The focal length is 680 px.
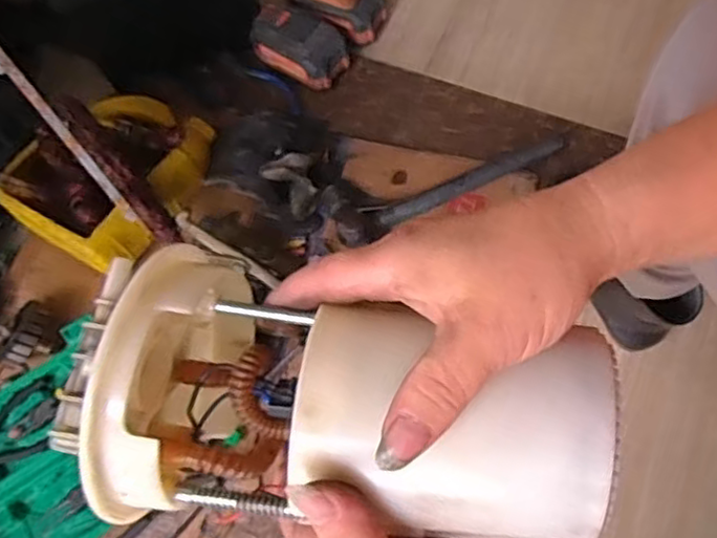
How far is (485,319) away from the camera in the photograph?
0.243 metres

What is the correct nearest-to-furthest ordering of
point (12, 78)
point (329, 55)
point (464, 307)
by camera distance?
point (464, 307) < point (12, 78) < point (329, 55)

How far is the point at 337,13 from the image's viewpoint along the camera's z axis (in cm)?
97.4

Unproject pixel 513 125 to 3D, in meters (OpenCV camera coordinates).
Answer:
(0.222, -0.206, 0.946)

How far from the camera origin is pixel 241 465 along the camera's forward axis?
295mm

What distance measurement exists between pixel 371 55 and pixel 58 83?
18.86 inches

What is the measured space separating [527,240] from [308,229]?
26.35 inches

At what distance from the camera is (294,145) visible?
90.6cm

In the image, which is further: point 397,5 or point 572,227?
point 397,5

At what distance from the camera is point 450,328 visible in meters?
0.252

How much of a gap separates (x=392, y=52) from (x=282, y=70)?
16.6cm

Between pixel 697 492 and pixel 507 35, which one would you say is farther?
pixel 507 35

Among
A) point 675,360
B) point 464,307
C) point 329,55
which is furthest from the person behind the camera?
point 329,55

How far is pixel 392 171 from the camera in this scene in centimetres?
92.3

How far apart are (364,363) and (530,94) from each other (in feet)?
2.572

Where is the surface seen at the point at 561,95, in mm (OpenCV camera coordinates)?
(302, -258, 971)

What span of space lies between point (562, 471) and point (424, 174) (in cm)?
68.3

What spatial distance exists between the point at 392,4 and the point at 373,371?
865mm

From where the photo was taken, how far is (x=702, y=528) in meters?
0.719

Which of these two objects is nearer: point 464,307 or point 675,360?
point 464,307

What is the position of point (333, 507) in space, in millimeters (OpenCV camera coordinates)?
(-8, 87, 255)

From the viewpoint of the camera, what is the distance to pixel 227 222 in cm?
90.8

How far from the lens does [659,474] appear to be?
0.749 metres
